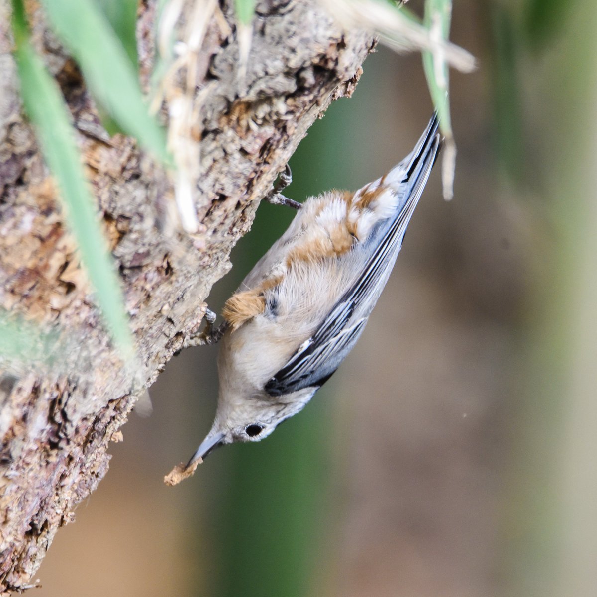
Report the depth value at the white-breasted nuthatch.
approximately 26 cm
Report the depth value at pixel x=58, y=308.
approximately 18 cm
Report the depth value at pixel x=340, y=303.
approximately 26 cm
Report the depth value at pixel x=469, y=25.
approximately 29 cm
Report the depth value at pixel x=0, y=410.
approximately 18 cm
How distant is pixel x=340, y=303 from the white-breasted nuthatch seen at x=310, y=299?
approximately 1 cm
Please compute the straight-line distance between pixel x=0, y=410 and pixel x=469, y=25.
approximately 20 cm
